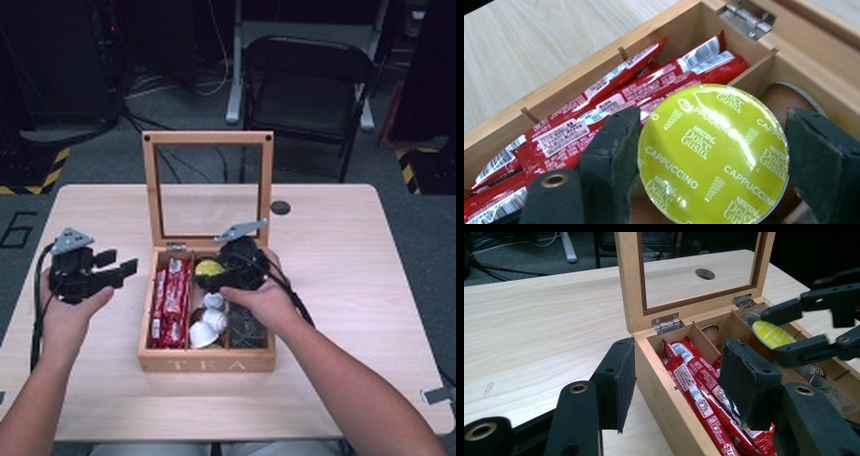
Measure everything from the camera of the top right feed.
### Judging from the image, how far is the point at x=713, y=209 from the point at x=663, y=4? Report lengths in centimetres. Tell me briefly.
Somewhere around 28.2 centimeters.

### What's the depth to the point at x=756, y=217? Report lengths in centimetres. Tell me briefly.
Somewhere near 7.7 centimeters.

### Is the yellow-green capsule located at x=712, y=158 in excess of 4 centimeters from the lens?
Yep

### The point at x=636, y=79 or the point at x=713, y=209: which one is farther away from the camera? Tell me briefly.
I'd go with the point at x=636, y=79.

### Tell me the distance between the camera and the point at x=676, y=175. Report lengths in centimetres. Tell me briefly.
I'd say 8.4 centimeters.

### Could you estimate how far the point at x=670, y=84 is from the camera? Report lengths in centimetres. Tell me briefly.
17.1 centimeters or so.

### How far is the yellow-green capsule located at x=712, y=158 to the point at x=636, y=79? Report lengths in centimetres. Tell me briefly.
Somewhere around 10.9 centimeters.

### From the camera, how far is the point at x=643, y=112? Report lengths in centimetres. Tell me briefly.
That's 15.5 centimeters.

